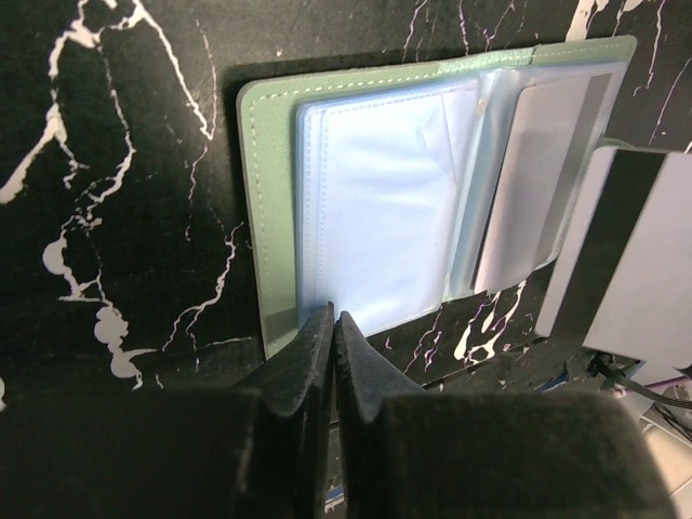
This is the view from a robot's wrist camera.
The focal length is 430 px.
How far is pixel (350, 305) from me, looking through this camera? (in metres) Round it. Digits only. 0.15
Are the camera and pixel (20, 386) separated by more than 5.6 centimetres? yes
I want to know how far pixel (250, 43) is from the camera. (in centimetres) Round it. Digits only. 10
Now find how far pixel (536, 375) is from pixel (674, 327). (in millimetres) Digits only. 193
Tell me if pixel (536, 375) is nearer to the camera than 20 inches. yes
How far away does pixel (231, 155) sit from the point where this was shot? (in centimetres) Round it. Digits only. 11
